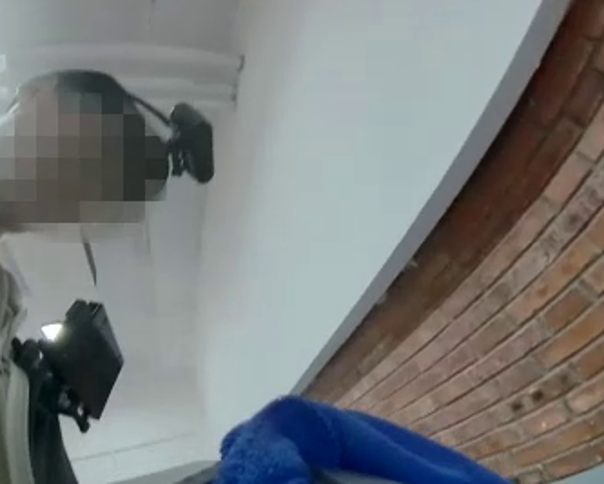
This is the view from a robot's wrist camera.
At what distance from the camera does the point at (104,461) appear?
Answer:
around 2152 millimeters
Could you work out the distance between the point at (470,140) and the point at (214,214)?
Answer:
around 1640 millimeters
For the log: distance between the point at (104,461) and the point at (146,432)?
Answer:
around 691 millimeters
